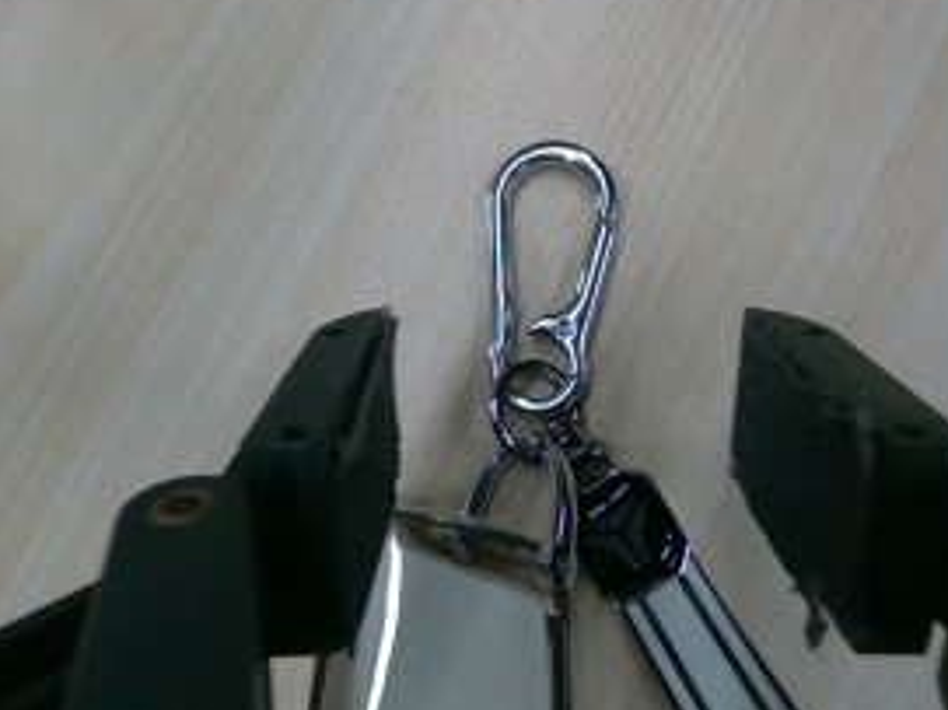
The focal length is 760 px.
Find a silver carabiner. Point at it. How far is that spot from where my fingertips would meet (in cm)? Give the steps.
Where the fingertips would meet: at (572, 362), depth ≈ 11.4 cm
Silver carabiner: at (561, 327), depth ≈ 12.6 cm
Ahead = object depth − fingertip depth = 12.6 − 11.4 = 1.2 cm
Right of the fingertips ≈ -0.1 cm
Down from the fingertips ≈ -0.5 cm
Straight-line distance = √(ahead² + right² + down²) = √(1.2² + (-0.1)² + (-0.5)²) = 1.3 cm
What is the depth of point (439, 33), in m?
0.136
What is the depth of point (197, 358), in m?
0.134
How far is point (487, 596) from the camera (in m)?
0.116
